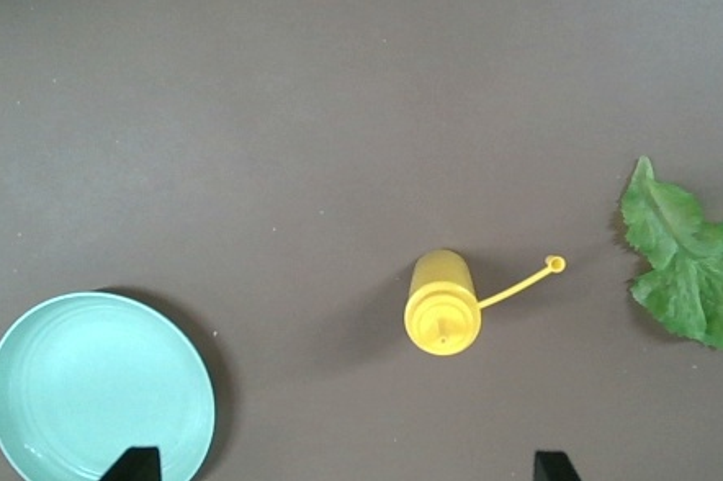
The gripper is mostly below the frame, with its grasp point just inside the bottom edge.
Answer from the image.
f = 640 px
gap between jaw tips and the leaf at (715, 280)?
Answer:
44cm.
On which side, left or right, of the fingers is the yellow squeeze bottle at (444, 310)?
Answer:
Right.
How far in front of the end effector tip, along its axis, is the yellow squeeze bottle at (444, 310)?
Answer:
22cm.
